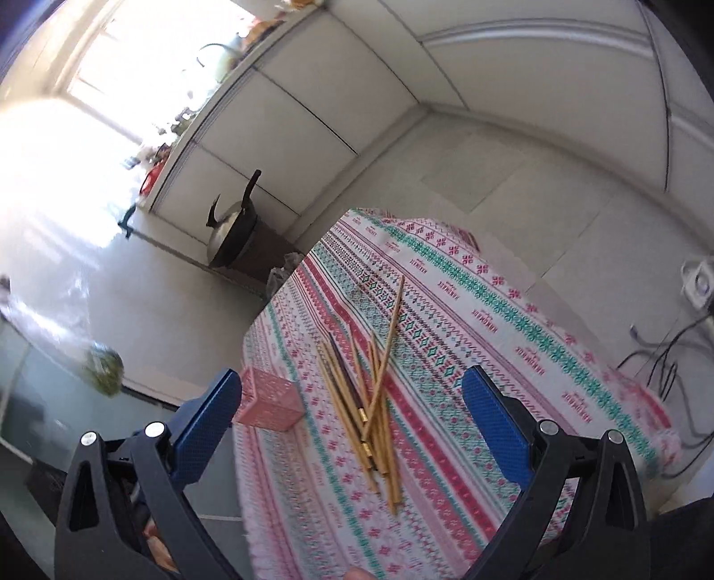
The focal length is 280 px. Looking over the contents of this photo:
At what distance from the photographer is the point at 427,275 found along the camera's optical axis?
1.240 feet

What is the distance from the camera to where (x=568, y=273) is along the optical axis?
44.5 cm

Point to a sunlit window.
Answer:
[147,58]

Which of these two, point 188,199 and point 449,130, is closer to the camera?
point 449,130

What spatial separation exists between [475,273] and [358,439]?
0.857 feet

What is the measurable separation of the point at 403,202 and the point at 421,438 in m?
0.83

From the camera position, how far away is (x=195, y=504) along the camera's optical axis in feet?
1.24

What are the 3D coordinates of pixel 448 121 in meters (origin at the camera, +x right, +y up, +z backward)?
(0.416, 0.754, -0.969)

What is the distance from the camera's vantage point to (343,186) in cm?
126.0

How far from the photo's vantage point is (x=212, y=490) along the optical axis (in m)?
0.43

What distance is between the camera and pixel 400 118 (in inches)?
42.85

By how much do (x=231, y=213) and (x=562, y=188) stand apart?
3.663 feet

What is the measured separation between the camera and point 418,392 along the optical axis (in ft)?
1.00

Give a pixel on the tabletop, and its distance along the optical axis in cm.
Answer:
(491, 286), 29.8 cm

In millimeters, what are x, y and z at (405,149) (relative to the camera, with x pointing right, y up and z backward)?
(239, 653, -1091)

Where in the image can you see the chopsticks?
[371,402]

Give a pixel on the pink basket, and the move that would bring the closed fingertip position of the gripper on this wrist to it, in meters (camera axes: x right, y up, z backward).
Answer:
[268,402], offset (-0.125, -0.122, -0.244)

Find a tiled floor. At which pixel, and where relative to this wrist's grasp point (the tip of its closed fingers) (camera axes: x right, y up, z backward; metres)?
(513,179), offset (0.458, 0.367, -0.505)

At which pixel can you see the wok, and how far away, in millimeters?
(232, 228), 929 millimeters

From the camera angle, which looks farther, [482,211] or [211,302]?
[211,302]

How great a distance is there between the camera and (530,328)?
0.24 meters

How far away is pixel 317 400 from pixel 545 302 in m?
0.48

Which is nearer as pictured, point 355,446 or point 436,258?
point 355,446
